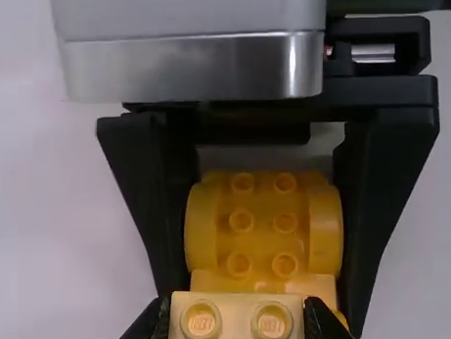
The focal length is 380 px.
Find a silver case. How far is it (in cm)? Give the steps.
Pixel: (191, 61)
Edge pixels: (54, 23), (325, 23)
Size in pixels = 325 - 54 = 271 px
Real size ≈ 4.4 cm
Depth = focal length × real size / size in pixels = 380 × 4.4 / 271 = 6.2 cm
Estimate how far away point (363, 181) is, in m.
0.110
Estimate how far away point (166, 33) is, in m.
0.058
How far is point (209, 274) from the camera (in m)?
0.125
